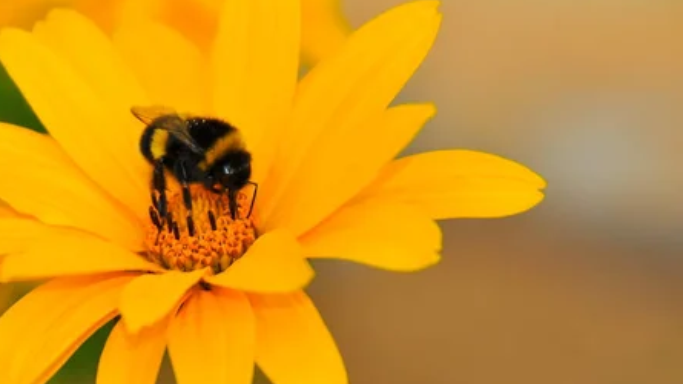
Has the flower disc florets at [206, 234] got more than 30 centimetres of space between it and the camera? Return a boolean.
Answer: false
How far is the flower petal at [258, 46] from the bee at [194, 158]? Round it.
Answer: 2 centimetres
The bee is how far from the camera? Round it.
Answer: 23 centimetres
